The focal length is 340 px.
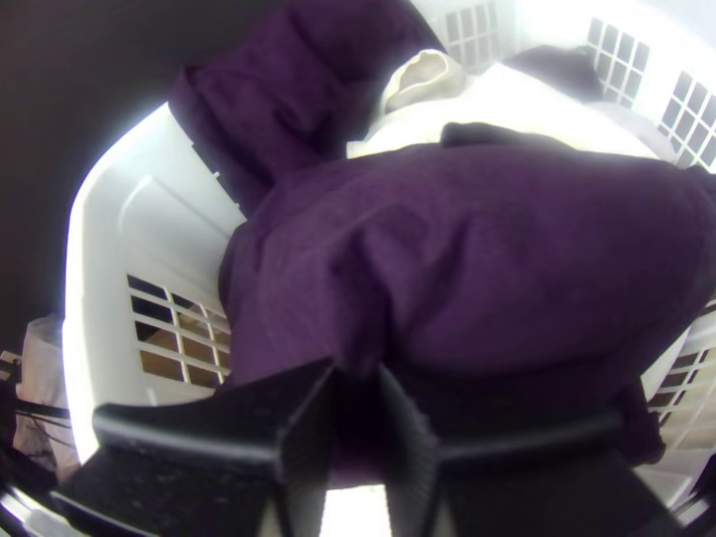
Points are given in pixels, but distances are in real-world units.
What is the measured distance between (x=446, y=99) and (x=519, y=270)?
0.271 meters

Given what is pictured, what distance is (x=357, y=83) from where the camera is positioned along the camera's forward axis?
0.840 ft

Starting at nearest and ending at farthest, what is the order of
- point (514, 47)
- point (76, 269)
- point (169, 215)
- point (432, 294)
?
point (432, 294), point (76, 269), point (169, 215), point (514, 47)

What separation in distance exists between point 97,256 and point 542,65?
1.459 feet

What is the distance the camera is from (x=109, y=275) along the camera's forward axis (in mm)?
178

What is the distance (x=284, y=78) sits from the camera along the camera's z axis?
0.222 m

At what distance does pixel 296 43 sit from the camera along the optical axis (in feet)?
0.698

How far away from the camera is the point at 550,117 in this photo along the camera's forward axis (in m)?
0.249

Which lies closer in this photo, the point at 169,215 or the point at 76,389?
the point at 76,389

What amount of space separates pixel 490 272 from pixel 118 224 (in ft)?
0.857

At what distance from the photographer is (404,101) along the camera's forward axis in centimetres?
29.3

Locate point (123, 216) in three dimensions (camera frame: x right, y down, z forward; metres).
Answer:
(-0.187, -0.043, 0.227)

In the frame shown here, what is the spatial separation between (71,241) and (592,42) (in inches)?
21.05

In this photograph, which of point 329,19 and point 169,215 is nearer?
point 329,19

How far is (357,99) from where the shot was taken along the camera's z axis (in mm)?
263

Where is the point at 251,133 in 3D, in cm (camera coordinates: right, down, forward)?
(-8.1, -10.3, 23.8)

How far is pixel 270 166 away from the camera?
0.257 metres

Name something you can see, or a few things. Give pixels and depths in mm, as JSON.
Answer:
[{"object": "white laundry basket", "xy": [94, 238], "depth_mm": 184}]
